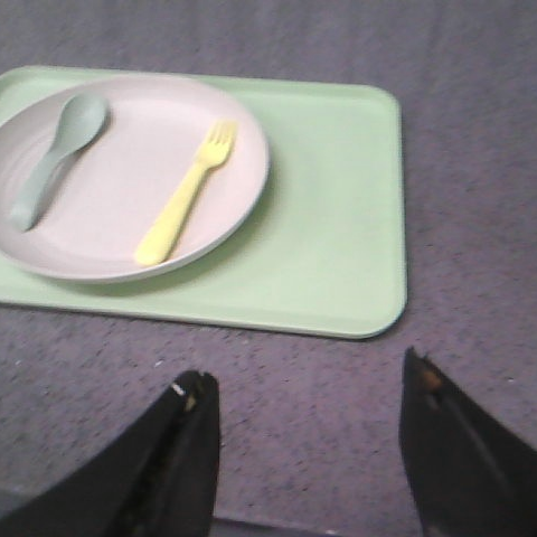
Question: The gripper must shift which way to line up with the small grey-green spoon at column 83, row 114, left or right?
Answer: left

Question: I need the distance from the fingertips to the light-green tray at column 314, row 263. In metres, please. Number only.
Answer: 0.279

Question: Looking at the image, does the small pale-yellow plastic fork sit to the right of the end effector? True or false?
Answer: False.

